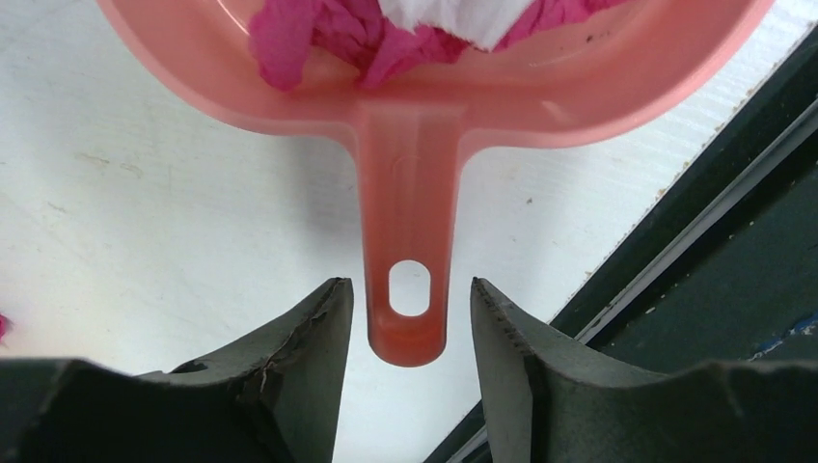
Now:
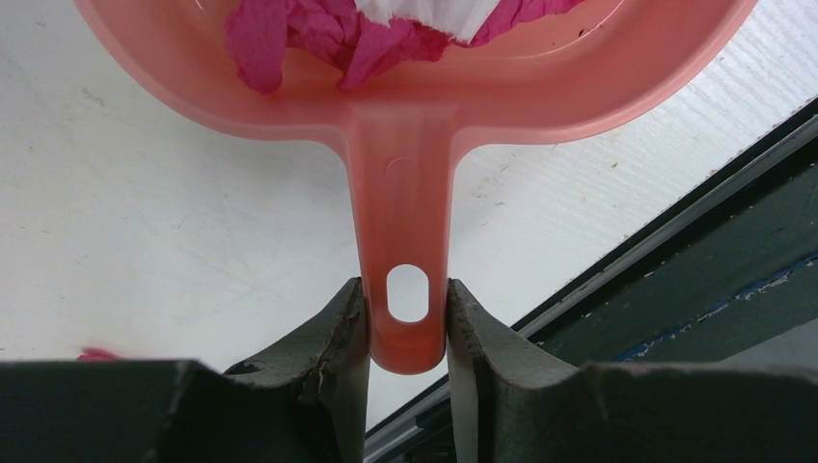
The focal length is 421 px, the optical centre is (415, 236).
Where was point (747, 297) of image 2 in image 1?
[806, 332]
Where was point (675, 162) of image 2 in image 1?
[609, 187]
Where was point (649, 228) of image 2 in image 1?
[617, 261]
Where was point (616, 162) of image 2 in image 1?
[534, 197]
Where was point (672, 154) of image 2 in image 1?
[599, 179]
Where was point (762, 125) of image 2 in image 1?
[704, 130]
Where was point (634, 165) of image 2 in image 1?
[557, 197]
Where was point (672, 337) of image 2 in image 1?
hidden
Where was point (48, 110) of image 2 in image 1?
[41, 220]
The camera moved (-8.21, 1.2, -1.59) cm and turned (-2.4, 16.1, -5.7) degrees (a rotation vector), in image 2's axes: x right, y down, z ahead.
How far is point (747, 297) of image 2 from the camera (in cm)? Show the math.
Same point in image 1: (806, 332)
Lens distortion: small
Corrected for the turn = (806, 332) rotated by (2.4, -16.1, 5.7) degrees = (618, 324)
Shift in x = 618 − 747 = -129 px
Pixels from centre = 618 − 415 = 203 px
Depth = (focal length × move right − pixels from centre × move ahead) ÷ shift = (421 × (-8.21) − 203 × (-1.59)) ÷ (-129) = (-3456.41 − (-322.77)) ÷ (-129) = -3133.64 ÷ (-129) = 24.3 cm
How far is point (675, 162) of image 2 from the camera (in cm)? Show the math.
Same point in image 1: (609, 187)
Lens distortion: small
Corrected for the turn = (609, 187) rotated by (2.4, -16.1, 5.7) degrees = (484, 186)
Shift in x = 484 − 675 = -191 px
Pixels from centre = 484 − 415 = 69 px
Depth = (focal length × move right − pixels from centre × move ahead) ÷ shift = (421 × (-8.21) − 69 × (-1.59)) ÷ (-191) = (-3456.41 − (-109.71)) ÷ (-191) = -3346.7 ÷ (-191) = 17.5 cm
